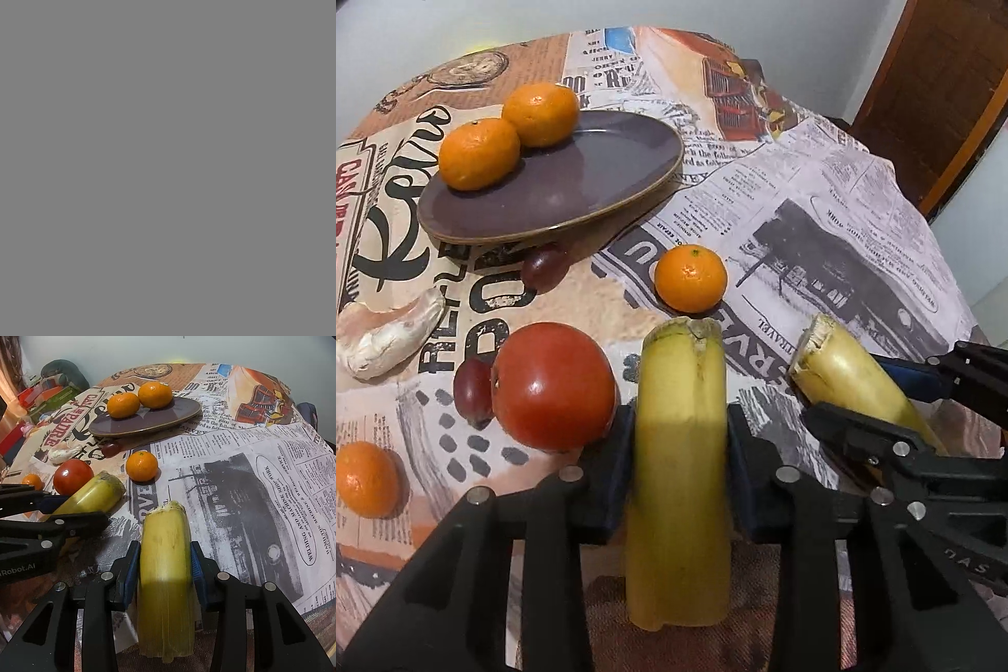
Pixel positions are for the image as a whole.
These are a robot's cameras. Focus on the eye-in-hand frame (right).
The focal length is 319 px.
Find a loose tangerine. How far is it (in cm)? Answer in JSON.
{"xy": [690, 278], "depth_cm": 13.8}
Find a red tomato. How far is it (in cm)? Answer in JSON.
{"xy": [554, 385], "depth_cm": 9.3}
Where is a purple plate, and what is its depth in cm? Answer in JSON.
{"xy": [588, 181], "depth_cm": 18.3}
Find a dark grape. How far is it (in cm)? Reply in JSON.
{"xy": [472, 390], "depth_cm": 10.9}
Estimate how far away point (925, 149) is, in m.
1.168
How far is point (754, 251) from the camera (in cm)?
18.4
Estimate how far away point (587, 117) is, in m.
0.225
